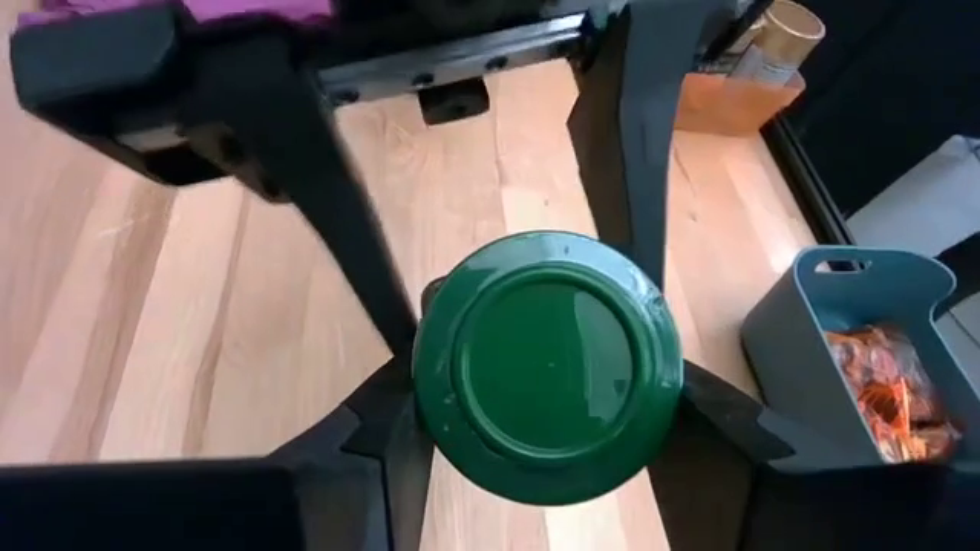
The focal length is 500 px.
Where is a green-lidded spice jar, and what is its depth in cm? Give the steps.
Pixel: (548, 360)
Endpoints: (504, 496), (590, 239)
Apparent span = sqrt((590 - 504)^2 + (496 - 239)^2) = 271 px
Physical span: about 4.4 cm
Distance = focal length * physical span / apparent span = 500 * 4.4 / 271 = 8.1 cm
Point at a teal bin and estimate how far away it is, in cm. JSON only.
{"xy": [868, 288], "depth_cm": 37.5}
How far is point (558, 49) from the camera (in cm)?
13.2
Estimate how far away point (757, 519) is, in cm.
6.2
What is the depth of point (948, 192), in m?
2.152
